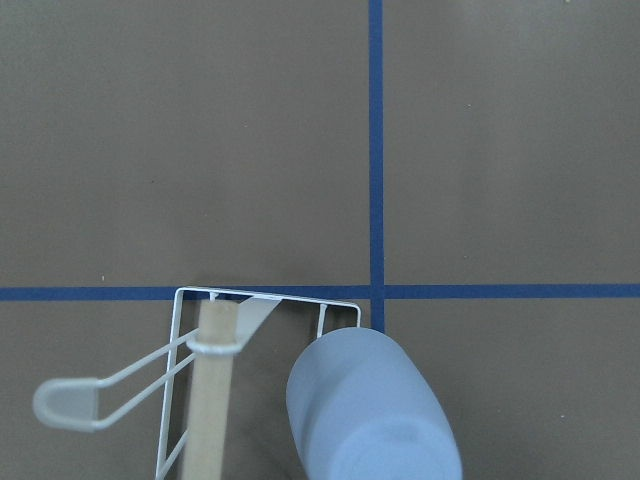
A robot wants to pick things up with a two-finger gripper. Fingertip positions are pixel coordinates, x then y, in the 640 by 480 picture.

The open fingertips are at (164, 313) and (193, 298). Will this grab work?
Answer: No

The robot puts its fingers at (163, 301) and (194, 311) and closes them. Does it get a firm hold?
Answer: Yes

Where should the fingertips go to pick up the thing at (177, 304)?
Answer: [[160, 307], [194, 314]]

